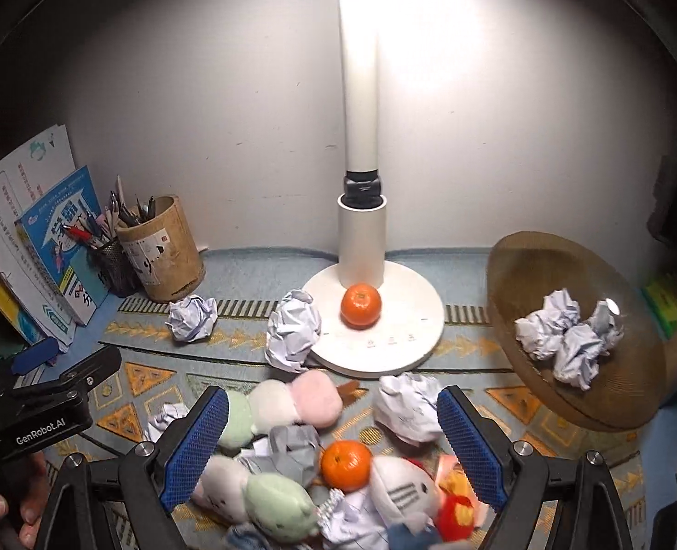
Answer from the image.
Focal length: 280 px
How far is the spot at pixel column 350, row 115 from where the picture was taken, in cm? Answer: 20.2cm from the camera.
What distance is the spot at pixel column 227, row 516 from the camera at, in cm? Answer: Roughly 11.5cm.
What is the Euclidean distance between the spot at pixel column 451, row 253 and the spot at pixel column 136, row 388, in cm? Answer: About 42.0cm apart.
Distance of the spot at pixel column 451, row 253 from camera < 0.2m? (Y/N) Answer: N
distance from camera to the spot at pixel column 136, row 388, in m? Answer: 0.236m.
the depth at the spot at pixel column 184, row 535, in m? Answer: 0.128m.
